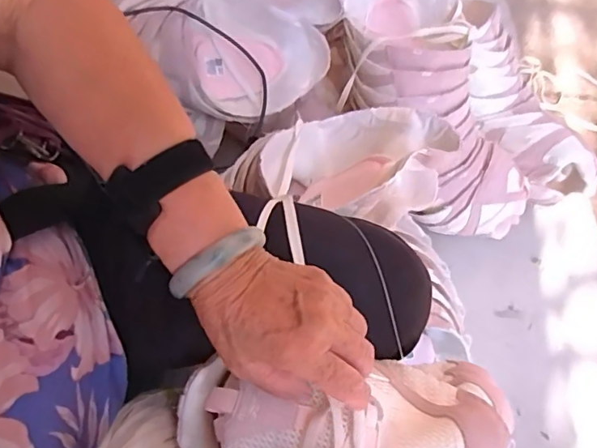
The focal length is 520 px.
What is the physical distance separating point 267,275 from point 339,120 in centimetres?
31.9

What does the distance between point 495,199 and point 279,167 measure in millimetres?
305

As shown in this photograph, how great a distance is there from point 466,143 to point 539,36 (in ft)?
1.417

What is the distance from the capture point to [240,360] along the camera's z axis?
11.93 inches

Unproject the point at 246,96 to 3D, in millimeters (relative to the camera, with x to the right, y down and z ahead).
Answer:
(-71, -172, 713)

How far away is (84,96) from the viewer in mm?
292

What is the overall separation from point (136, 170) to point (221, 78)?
0.441 meters

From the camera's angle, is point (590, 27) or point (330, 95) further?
point (590, 27)

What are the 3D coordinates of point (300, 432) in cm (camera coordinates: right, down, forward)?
(0.1, 13.5, 33.4)

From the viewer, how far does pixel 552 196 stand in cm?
75.2

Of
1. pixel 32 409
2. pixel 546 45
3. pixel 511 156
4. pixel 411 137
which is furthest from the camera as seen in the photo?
pixel 546 45

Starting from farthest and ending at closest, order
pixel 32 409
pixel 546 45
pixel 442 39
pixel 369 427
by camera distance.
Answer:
pixel 546 45 > pixel 442 39 > pixel 369 427 > pixel 32 409

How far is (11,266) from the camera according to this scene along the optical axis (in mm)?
293

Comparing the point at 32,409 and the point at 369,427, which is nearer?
the point at 32,409

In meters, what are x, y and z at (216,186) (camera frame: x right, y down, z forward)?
(-0.050, -0.022, 0.316)

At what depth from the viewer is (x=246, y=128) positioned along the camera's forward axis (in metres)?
0.709

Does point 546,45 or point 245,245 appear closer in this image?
point 245,245

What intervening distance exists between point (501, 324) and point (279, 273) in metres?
0.561

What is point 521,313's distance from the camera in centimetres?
77.3

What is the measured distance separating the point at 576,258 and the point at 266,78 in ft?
1.775

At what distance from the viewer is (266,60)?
71.9 cm

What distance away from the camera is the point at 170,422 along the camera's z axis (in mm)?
385

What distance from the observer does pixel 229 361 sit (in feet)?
1.011
